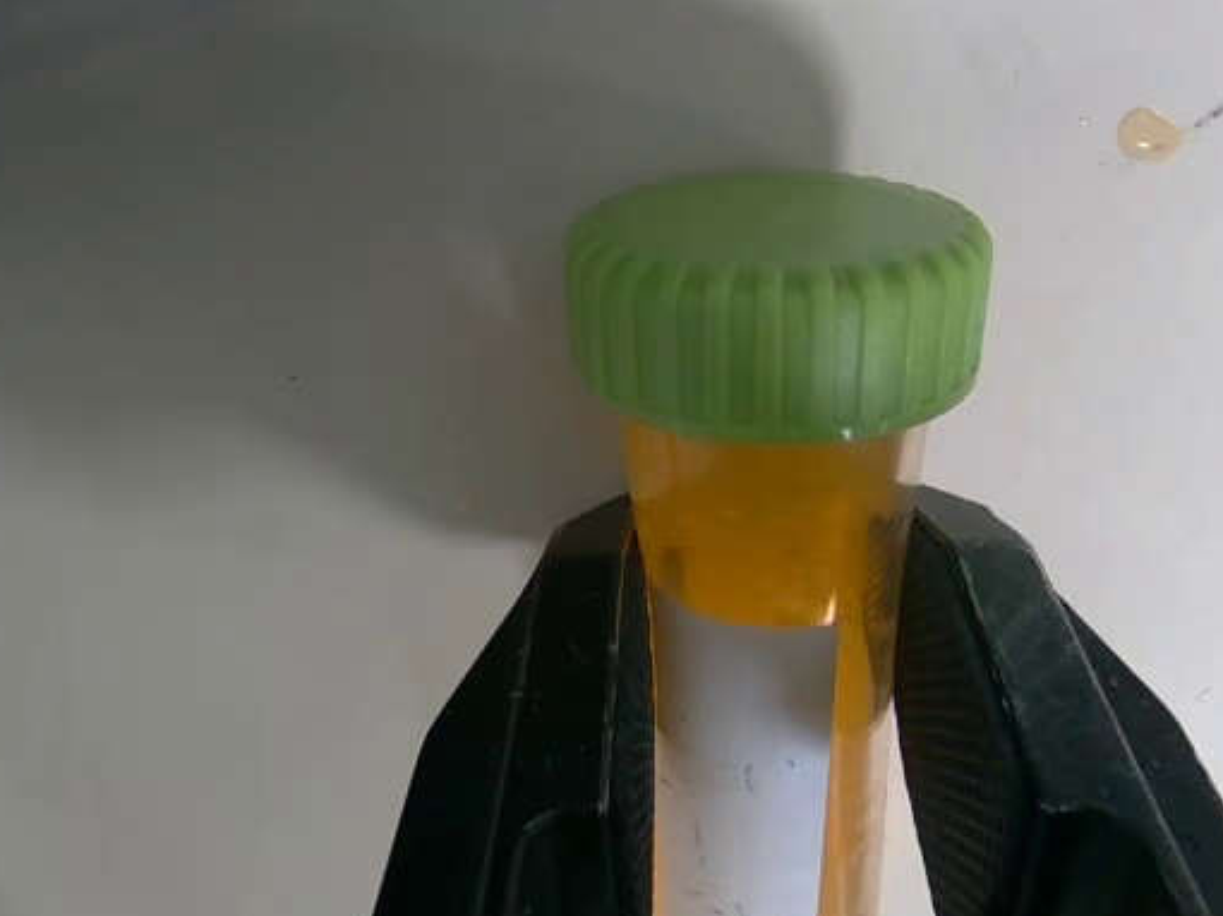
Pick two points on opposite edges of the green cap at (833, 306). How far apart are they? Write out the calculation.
Physical span: about 3.2 cm
Endpoints: (569, 306), (984, 306)
Apparent span = 984 - 569 = 415 px
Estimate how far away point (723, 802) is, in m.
0.09
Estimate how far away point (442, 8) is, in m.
0.08
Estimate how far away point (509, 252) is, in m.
0.09
